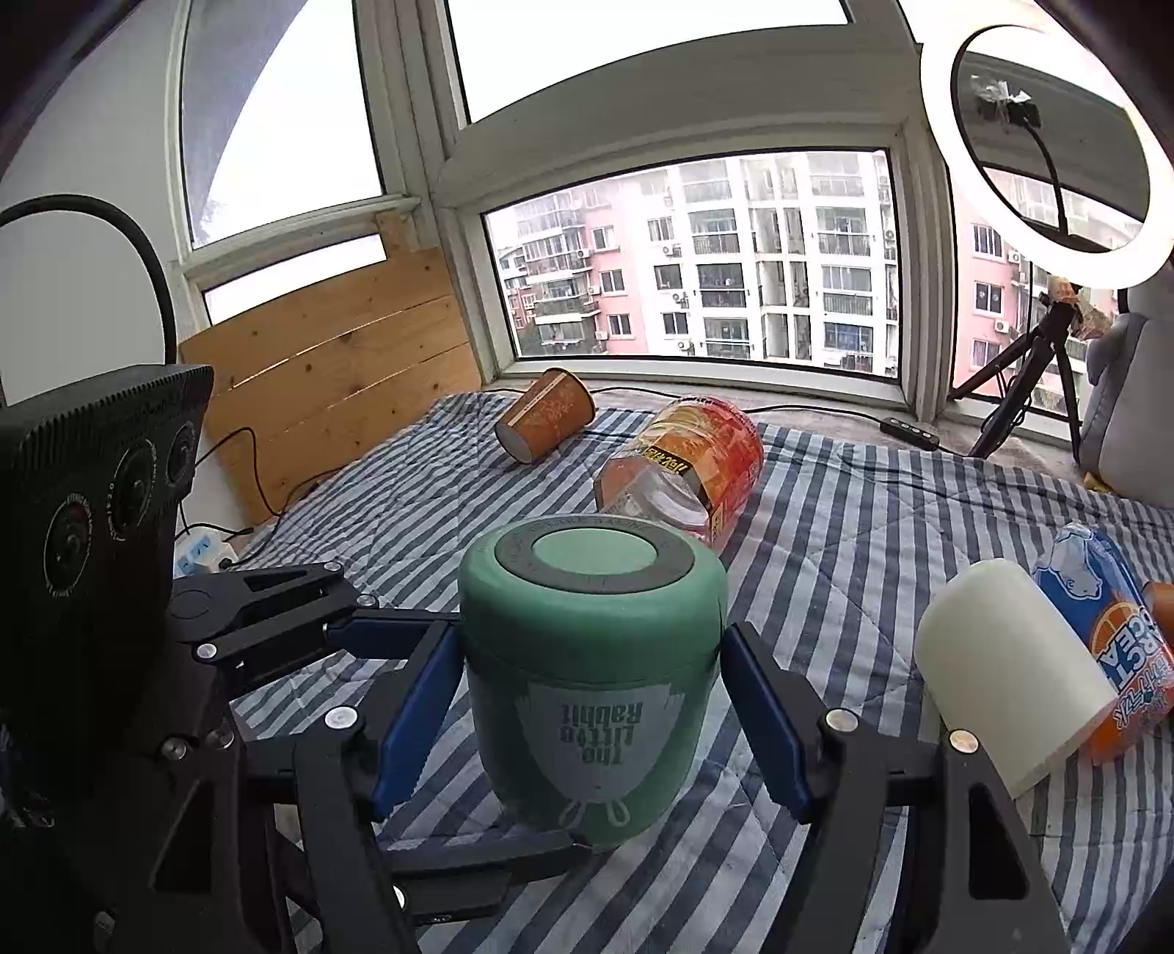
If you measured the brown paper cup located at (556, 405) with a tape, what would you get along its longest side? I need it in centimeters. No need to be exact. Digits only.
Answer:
10
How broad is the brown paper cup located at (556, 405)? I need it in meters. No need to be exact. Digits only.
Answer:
0.06
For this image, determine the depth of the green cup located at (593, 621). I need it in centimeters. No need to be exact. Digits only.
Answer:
9
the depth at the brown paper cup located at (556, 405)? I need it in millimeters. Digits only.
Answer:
421
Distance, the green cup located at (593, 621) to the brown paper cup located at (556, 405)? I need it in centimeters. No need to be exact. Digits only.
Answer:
35
